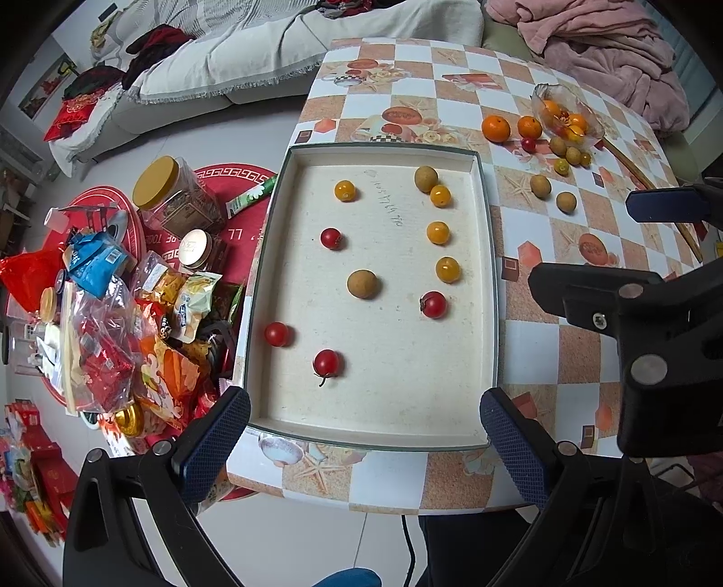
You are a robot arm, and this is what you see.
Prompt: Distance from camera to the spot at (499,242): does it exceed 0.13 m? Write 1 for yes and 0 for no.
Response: 1

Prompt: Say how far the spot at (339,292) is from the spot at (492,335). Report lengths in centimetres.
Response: 14.4 cm

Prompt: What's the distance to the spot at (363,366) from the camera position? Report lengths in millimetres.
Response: 246 mm

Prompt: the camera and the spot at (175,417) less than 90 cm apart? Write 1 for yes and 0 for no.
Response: 1

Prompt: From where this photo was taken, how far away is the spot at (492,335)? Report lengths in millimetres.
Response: 217 mm

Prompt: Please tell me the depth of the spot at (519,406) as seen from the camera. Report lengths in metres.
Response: 0.230 m

